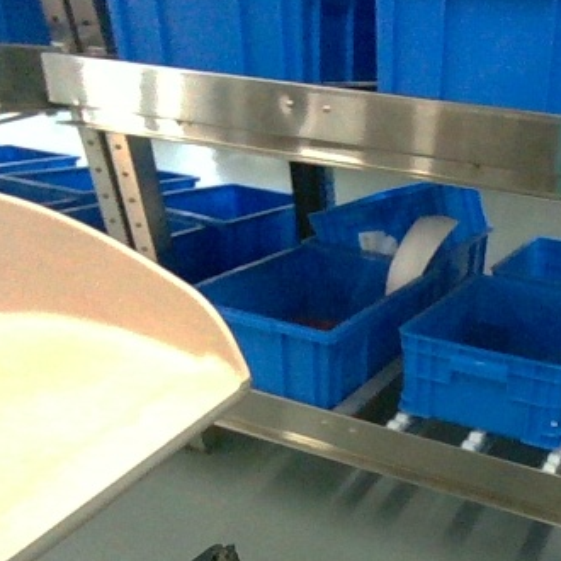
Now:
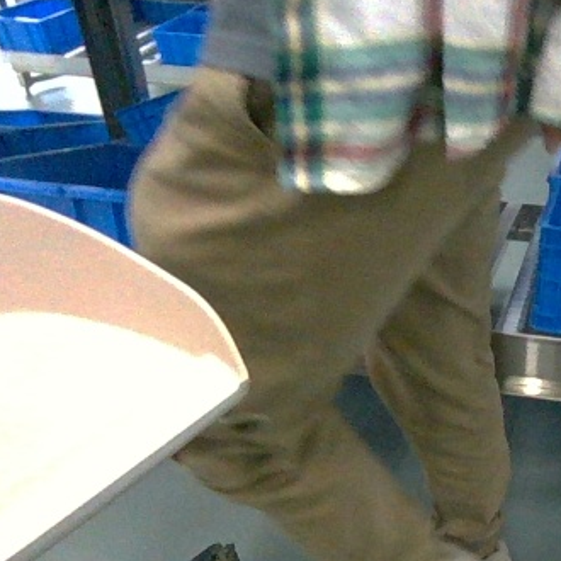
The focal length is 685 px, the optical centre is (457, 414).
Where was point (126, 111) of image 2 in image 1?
[317, 215]
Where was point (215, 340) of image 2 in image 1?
moved
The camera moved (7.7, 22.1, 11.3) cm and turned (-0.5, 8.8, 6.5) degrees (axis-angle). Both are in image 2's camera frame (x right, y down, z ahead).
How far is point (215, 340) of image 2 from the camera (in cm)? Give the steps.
Same point in image 1: it moved, so can't triangulate
Depth ≈ 28.8 cm
